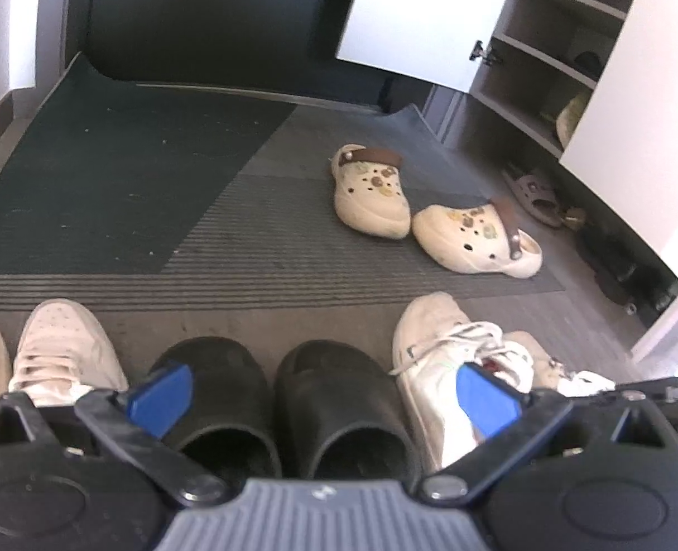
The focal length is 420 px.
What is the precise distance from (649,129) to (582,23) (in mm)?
584

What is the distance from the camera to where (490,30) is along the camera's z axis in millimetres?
884

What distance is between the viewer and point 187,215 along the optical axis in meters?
0.54

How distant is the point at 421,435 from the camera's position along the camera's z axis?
352 mm

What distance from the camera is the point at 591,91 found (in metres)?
0.71

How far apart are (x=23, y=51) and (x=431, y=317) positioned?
867 mm

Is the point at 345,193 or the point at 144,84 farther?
the point at 144,84

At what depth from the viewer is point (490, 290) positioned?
61.8 centimetres

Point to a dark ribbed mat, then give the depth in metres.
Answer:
[240, 239], 0.534 metres

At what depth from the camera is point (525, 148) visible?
1.11 meters

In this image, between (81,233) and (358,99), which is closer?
(81,233)

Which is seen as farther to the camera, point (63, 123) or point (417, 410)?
point (63, 123)

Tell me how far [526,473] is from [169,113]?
34.28 inches

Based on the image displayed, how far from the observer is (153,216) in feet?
1.69

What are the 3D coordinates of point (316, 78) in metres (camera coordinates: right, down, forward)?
(-0.057, -0.522, 1.019)

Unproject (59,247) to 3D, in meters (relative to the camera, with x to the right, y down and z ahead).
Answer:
(-0.339, -0.035, 0.424)

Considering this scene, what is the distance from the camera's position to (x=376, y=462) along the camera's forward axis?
32.5 centimetres

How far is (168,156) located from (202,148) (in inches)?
2.70
